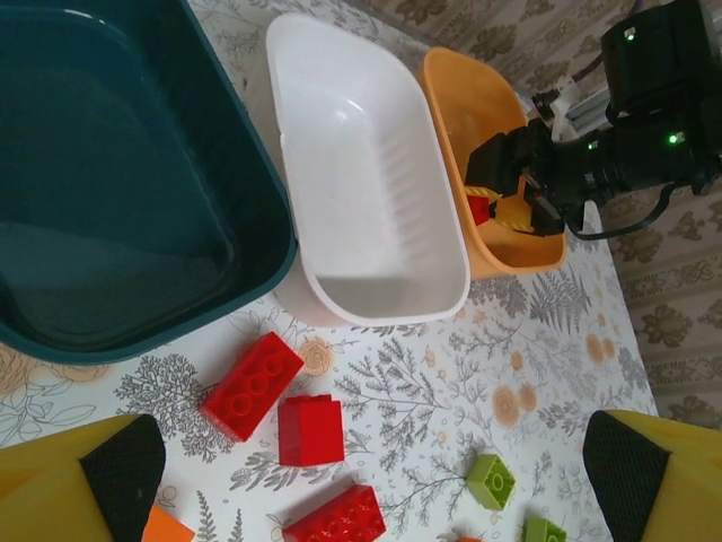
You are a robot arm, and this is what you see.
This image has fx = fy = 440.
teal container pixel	(114, 203)
